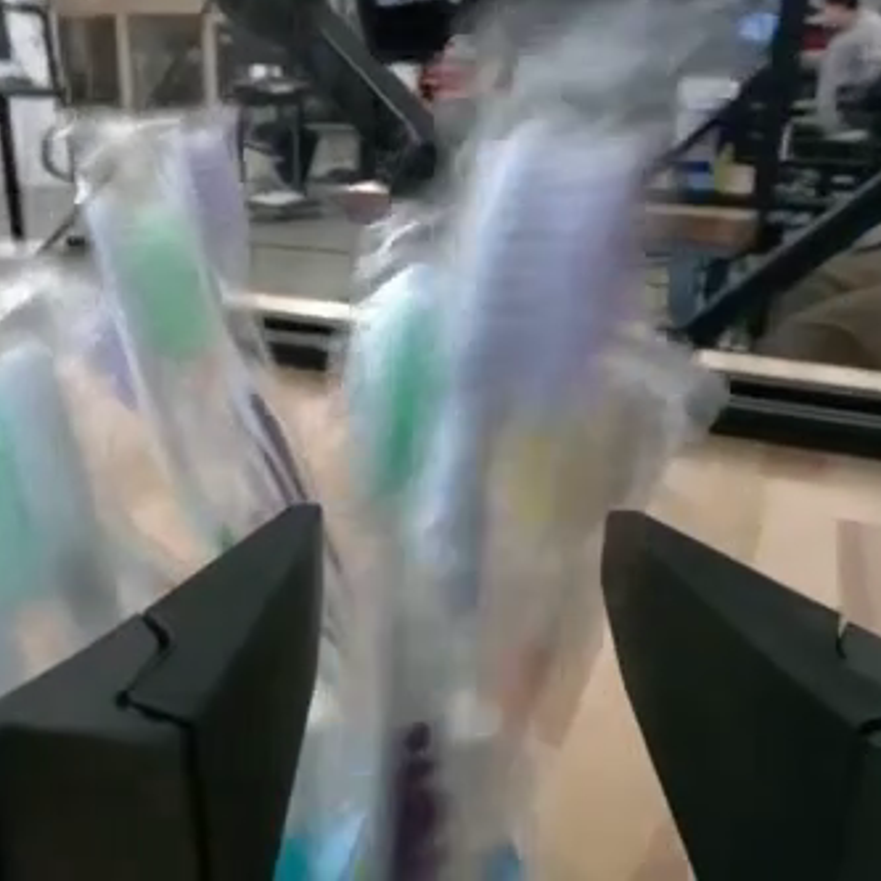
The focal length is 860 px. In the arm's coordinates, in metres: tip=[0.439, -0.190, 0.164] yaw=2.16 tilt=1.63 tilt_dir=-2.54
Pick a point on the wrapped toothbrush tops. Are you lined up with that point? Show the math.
Wrapped toothbrush tops: pixel (456, 538)
Going straight down, the gripper lands at: (442, 764)
Gap right in the image ≈ -0.001 m
Gap up in the image ≈ 0.011 m
Image right, in the arm's axes = (cos(yaw), sin(yaw)) = (cos(2.16), sin(2.16)) = (-0.556, 0.831)
Image up, in the arm's axes = (-sin(yaw), cos(yaw)) = (-0.831, -0.556)
Move = gap right × image right + gap up × image up = -0.001 × (-0.556, 0.831) + 0.011 × (-0.831, -0.556) = (-0.009, -0.007) m
New position = tip + move = (0.439, -0.190) + (-0.009, -0.007) = (0.430, -0.197) m
Distance to move = √((-0.009)² + (-0.007)²) = 0.011 m
Lined up (within 0.02 m)? 0.011 < 0.02, so yes
